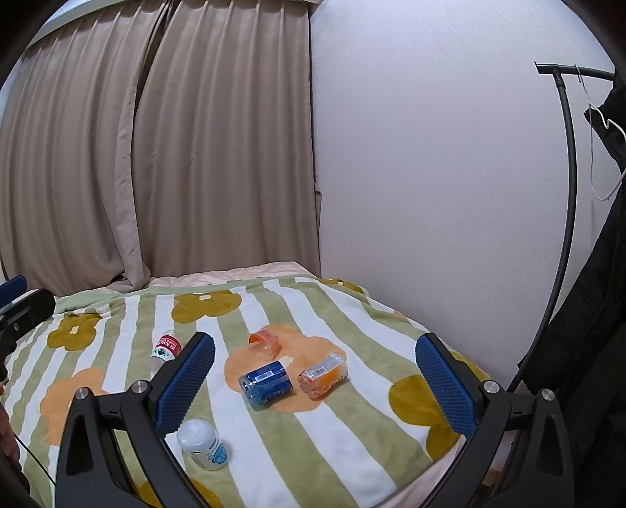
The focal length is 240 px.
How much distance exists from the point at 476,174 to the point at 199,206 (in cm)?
117.8

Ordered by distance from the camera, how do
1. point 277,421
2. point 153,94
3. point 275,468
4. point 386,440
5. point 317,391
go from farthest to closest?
point 153,94
point 317,391
point 277,421
point 386,440
point 275,468

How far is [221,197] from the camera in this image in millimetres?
1133

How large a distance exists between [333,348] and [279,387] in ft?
0.658

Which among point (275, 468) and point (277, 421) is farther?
point (277, 421)

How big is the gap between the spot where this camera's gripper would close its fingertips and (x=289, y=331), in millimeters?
512

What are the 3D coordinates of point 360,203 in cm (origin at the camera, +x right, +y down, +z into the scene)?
(20.0, -26.9, 97.9)

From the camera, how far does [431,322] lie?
2.401ft

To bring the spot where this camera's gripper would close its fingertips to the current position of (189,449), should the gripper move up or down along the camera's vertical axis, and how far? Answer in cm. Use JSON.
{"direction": "down", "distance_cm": 21.2}

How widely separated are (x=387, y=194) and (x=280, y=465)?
86.6 centimetres

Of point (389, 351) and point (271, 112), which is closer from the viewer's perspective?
point (389, 351)

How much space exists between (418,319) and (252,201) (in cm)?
96.9

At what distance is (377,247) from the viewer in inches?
36.70

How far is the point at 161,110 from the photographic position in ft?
2.770

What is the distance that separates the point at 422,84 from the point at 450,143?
24.6 centimetres

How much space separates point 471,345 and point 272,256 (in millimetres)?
1085

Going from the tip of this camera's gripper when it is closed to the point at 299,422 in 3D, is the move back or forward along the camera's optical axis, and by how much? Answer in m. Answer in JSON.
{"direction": "forward", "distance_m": 0.218}

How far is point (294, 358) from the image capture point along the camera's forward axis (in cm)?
51.6

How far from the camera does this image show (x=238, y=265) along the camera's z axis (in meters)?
1.261

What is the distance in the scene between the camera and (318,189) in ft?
4.166

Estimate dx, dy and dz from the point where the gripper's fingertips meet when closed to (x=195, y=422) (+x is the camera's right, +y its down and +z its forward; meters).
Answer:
(-0.171, 0.188, 0.133)

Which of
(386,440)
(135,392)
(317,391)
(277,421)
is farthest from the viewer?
(317,391)

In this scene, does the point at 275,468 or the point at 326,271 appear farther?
the point at 326,271

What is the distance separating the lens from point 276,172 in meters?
1.218

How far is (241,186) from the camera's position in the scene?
1160 millimetres

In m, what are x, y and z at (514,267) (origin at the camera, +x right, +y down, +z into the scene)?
(0.514, 0.000, 0.456)

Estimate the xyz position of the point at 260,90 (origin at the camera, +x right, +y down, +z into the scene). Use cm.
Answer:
(-29.5, -98.1, 104.7)
